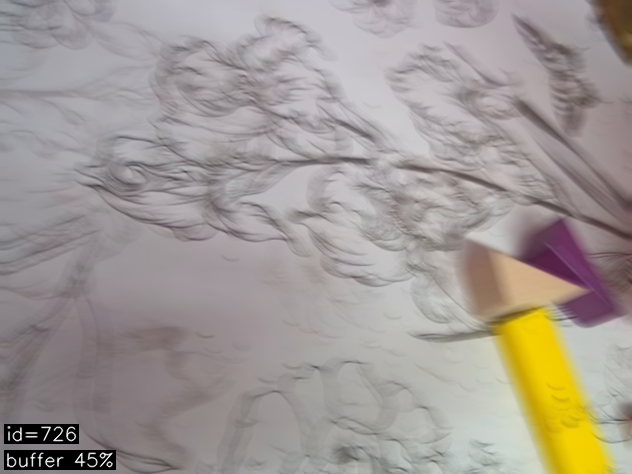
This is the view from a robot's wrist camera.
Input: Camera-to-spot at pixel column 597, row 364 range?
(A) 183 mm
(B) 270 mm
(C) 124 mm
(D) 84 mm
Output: B
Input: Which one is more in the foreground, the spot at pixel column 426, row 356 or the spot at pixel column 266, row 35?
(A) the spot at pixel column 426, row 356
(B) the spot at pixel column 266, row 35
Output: A
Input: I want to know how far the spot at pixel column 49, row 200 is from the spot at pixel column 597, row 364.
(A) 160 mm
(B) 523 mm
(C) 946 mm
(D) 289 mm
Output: D
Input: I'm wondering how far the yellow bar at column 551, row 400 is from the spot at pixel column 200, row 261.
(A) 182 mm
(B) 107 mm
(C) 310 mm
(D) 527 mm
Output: A
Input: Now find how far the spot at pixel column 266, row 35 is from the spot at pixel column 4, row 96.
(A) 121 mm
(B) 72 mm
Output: A
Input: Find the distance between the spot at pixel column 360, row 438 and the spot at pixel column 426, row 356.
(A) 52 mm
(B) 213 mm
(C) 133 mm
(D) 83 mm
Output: A
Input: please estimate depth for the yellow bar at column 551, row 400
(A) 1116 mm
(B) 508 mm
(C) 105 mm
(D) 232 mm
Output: D
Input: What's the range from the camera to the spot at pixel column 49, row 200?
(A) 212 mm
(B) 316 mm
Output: A
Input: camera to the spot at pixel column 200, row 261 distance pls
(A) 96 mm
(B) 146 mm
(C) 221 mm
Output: C
